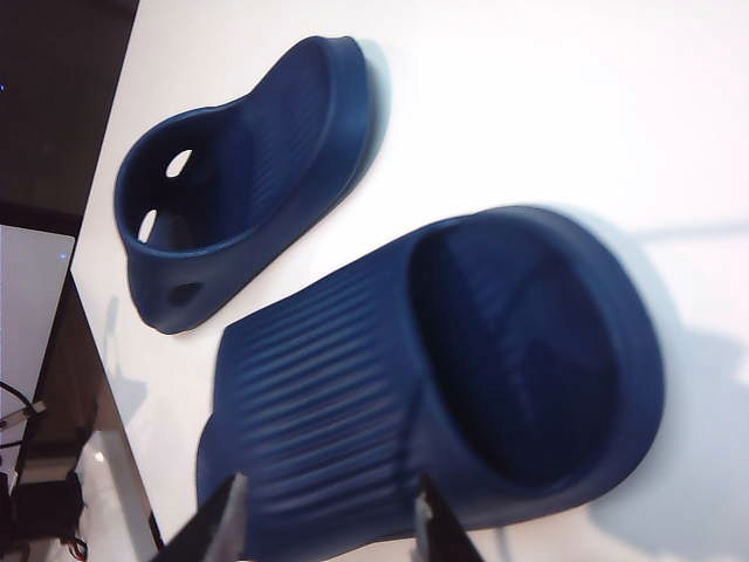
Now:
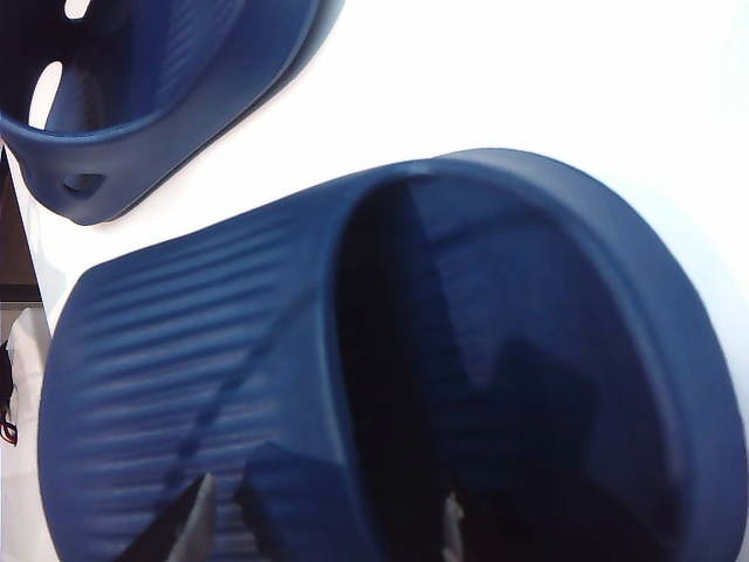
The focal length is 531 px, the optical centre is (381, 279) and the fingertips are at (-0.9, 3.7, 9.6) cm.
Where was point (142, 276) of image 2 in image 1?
[274, 324]
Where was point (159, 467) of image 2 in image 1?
[317, 437]
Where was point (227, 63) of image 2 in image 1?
[312, 182]
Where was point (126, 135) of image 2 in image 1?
[229, 247]
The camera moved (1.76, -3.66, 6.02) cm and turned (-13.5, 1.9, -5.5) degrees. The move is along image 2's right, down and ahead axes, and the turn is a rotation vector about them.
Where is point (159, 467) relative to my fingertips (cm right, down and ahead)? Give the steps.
Match in image 1: (317, 437)
Lens distortion: small
With the camera's turn undone = (317, 437) rotated by (13.5, -1.9, 5.5) degrees = (293, 301)
Parallax in y = 301 - 467 = -166 px
Pixels from centre = 301 - 279 = 22 px
Depth = (focal length * move down - pixels from centre * move ahead) / parallax = (531 * (-3.66) - 22 * 6.02) / (-166) = (-1943.46 - 132.44) / (-166) = -2075.9 / (-166) = 12.5 cm
Right of the camera = (x - centre x) * depth / focal length = (159 - 381) * 12.5 / 531 = -5.2 cm
Down from the camera = (y - centre y) * depth / focal length = (467 - 279) * 12.5 / 531 = 4.4 cm
From the fingertips = (right, down, depth) - fingertips = (-5.2, 4.4, 12.5) - (-0.9, 3.7, 9.6) = (-4.3, 0.7, 2.9) cm
Between the fingers? no
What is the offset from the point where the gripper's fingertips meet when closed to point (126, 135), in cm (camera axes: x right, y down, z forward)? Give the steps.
Match in image 1: (229, 247)
Lens distortion: small
With the camera's turn undone = (229, 247) rotated by (13.5, -1.9, 5.5) degrees = (212, 100)
Parallax in x = 212 - 126 = 86 px
Pixels from centre = 212 - 381 = -169 px
Depth = (focal length * move right - pixels from centre * move ahead) / parallax = (531 * 1.76 - (-169) * 6.02) / 86 = (934.56 - (-1017.38)) / 86 = 1951.94 / 86 = 22.7 cm
Right of the camera ≈ -10.8 cm
Down from the camera ≈ -6.1 cm
From the fingertips = (right, down, depth) - fingertips = (-10.8, -6.1, 22.7) - (-0.9, 3.7, 9.6) = (-9.9, -9.8, 13.1) cm
Between the fingers? no
